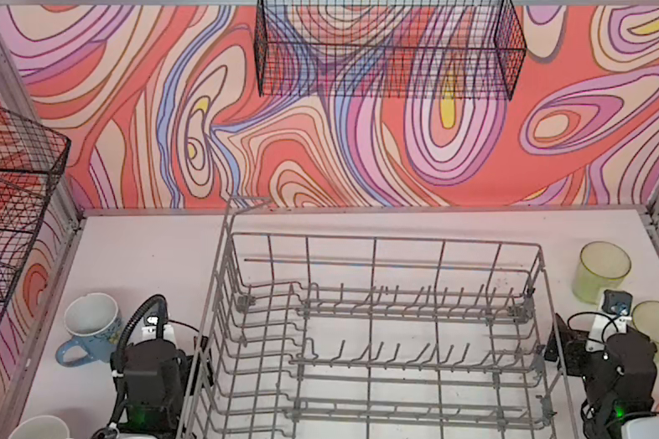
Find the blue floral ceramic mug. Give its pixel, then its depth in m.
(91, 320), 0.969 m
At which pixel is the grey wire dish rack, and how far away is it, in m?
(341, 395), 0.955 m
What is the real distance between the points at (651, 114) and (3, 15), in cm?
111.7
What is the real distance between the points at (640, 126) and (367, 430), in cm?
76.7
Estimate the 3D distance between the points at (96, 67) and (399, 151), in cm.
55.7
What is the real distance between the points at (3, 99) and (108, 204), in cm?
29.1
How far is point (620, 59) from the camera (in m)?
1.053
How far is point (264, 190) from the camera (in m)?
1.252
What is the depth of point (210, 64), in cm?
104.6
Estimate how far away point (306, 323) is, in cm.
101.8
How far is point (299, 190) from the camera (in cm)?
125.1
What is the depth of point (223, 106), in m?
1.110
